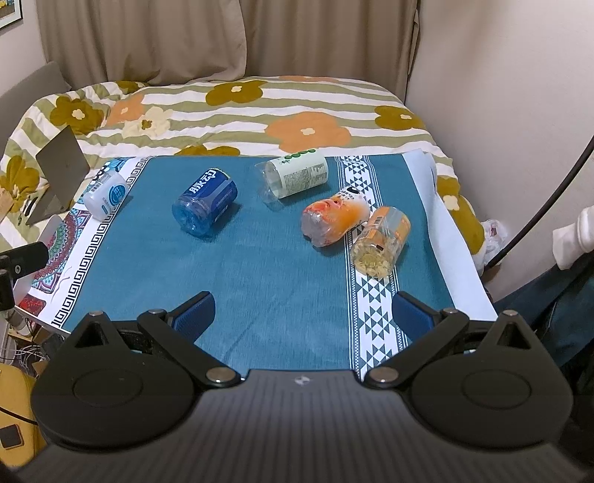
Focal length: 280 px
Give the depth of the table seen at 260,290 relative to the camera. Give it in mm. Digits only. 339
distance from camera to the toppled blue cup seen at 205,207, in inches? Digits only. 14.1
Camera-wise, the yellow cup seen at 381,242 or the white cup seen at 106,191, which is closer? yellow cup
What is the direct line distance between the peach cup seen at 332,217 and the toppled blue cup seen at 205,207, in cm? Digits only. 17.0
